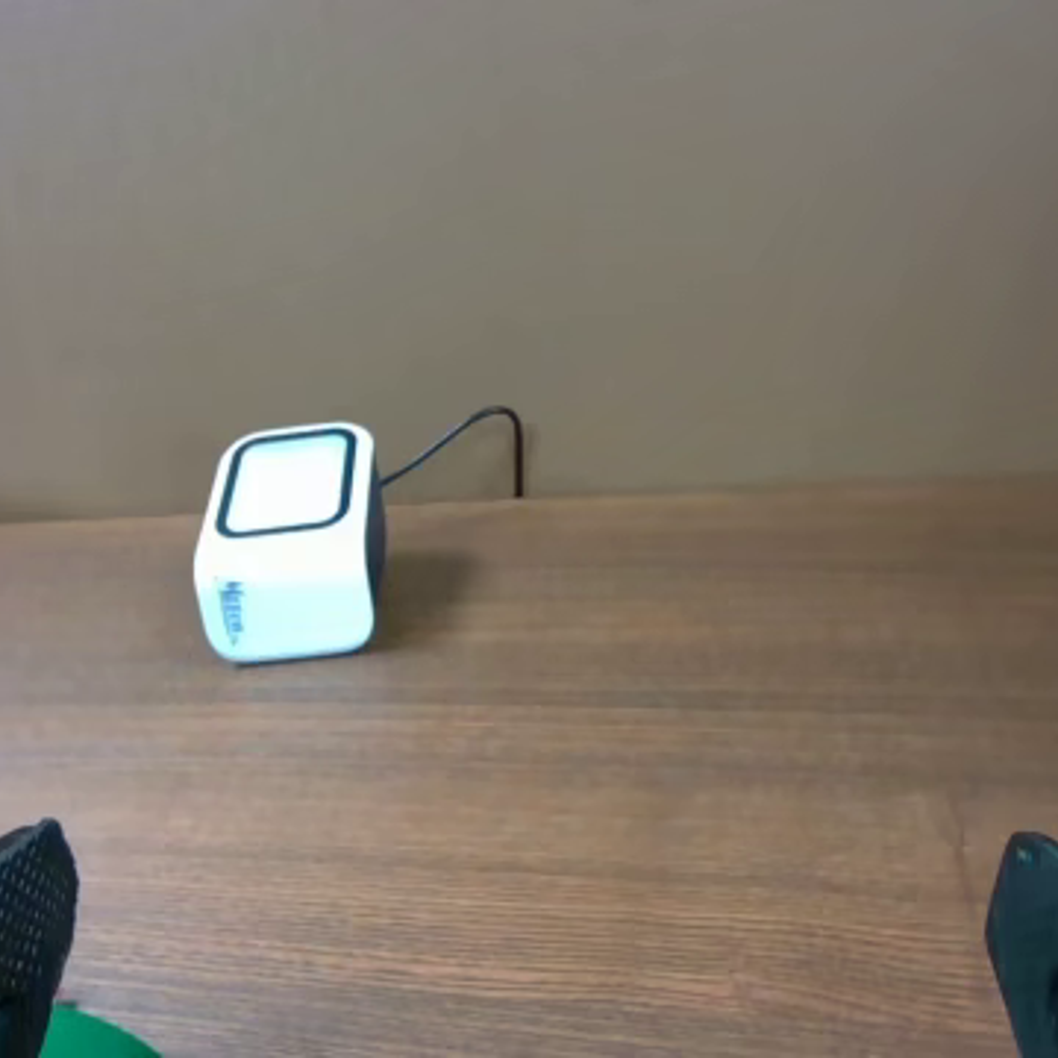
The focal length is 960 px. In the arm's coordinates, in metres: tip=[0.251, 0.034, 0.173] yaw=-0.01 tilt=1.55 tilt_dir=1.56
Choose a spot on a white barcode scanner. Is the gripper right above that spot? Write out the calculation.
White barcode scanner: pixel (289, 553)
Going straight down, the gripper lands: below the image
Gap right in the image ≈ -0.140 m
Gap up in the image ≈ 0.357 m
Image right, in the arm's axes = (cos(yaw), sin(yaw)) = (cos(-0.01), sin(-0.01)) = (1.000, -0.010)
Image up, in the arm's axes = (-sin(yaw), cos(yaw)) = (0.010, 1.000)
Move = gap right × image right + gap up × image up = -0.140 × (1.000, -0.010) + 0.357 × (0.010, 1.000) = (-0.136, 0.358) m
New position = tip + move = (0.251, 0.034) + (-0.136, 0.358) = (0.115, 0.392) m
Distance to move = √((-0.136)² + 0.358²) = 0.383 m
Lined up (within 0.02 m)? 0.383 ≥ 0.02, so no
